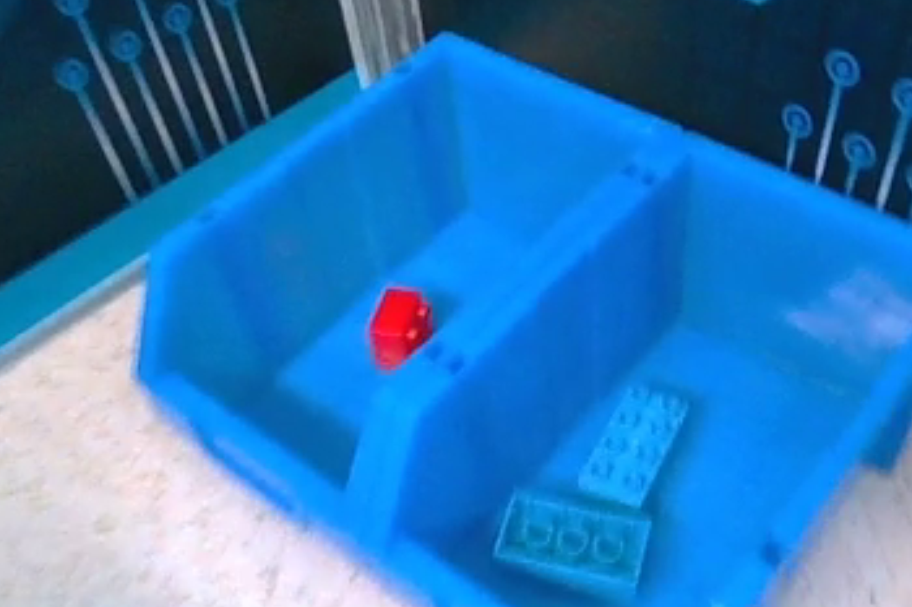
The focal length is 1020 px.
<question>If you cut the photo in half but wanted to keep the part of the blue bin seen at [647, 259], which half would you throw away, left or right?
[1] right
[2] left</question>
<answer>[2]</answer>
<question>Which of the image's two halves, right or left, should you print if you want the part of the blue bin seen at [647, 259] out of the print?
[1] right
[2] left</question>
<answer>[2]</answer>
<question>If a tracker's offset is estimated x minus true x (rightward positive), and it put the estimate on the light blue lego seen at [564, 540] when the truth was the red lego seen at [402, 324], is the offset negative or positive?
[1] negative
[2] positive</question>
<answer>[2]</answer>
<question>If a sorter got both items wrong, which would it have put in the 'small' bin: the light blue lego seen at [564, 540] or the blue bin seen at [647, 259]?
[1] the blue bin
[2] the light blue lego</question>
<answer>[1]</answer>
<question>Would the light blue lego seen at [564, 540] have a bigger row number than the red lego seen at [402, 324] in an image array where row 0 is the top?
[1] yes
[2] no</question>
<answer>[1]</answer>
